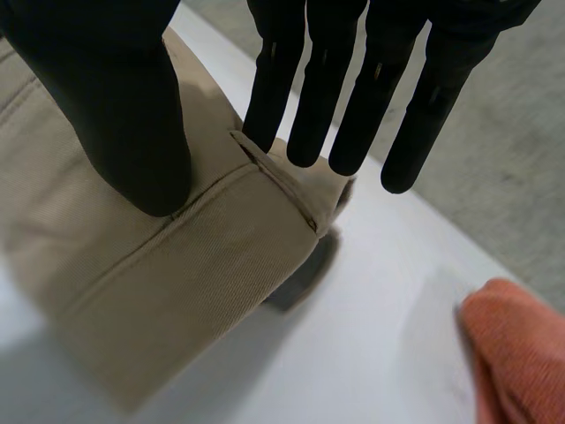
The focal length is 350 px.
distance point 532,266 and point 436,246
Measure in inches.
The real-world distance between point 532,266 and point 436,246 is approximately 9 in.
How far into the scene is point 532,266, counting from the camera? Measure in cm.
From the lens, point 532,266 is about 53 cm away.
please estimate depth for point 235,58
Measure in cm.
Point 235,58 lies at roughly 57 cm from the camera.
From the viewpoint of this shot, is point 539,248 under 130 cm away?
yes
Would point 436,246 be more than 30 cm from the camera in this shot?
yes
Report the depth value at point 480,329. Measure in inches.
Seen from the camera, point 480,329 lies at a depth of 10 in.
